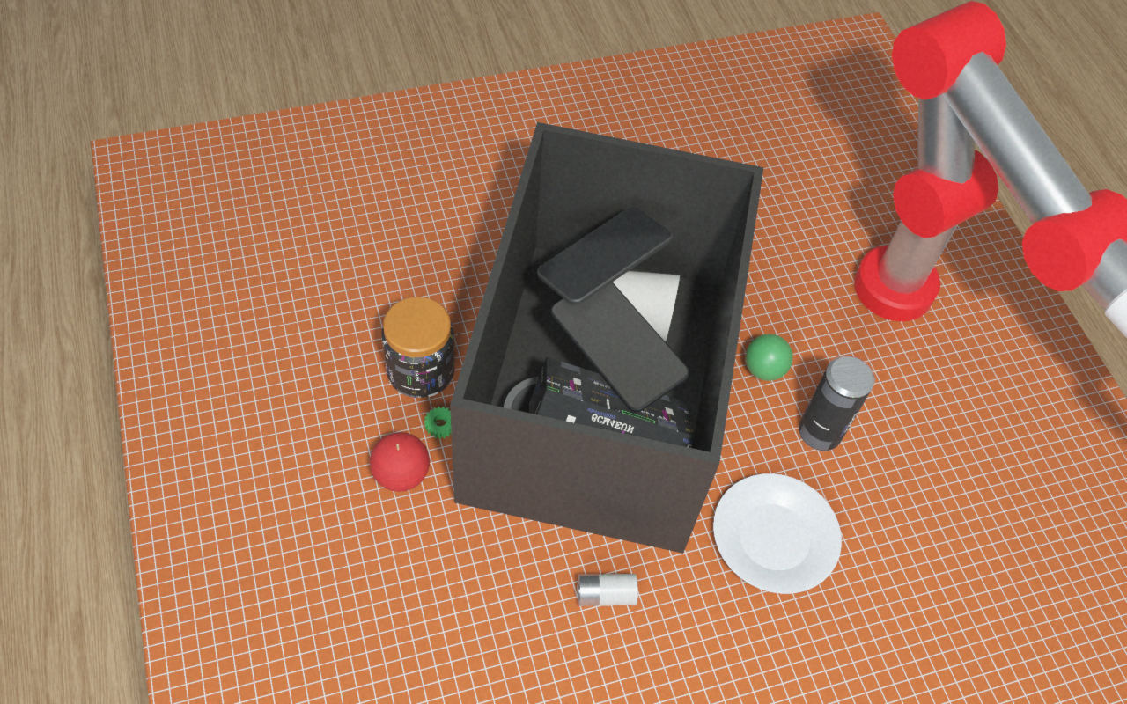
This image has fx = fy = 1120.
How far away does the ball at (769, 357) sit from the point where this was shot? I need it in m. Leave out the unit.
1.32

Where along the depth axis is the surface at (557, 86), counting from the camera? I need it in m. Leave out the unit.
1.61

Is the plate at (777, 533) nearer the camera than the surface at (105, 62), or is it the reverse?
plate at (777, 533)

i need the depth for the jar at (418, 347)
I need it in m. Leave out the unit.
1.23

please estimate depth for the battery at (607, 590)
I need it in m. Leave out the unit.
1.17

